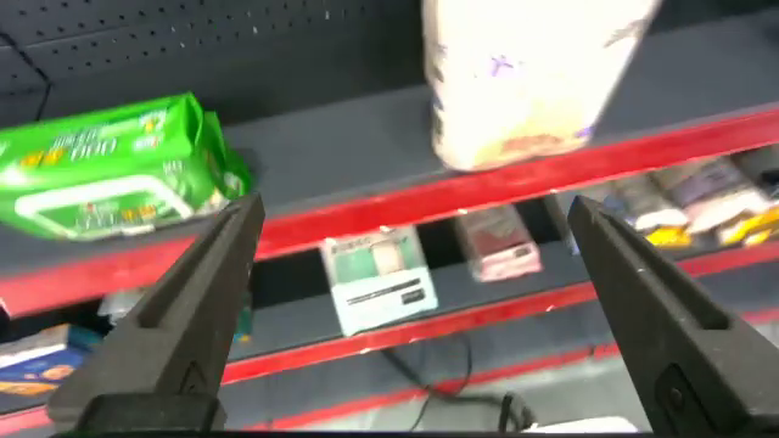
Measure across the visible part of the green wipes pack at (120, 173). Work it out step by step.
True span ≈ 11.0 cm
Edges: (108, 110), (132, 234)
Apparent span = √((132 − 108)² + (234 − 110)²) = 126 px
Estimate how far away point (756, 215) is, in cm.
74.0
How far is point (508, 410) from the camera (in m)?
1.056
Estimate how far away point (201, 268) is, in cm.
9.8
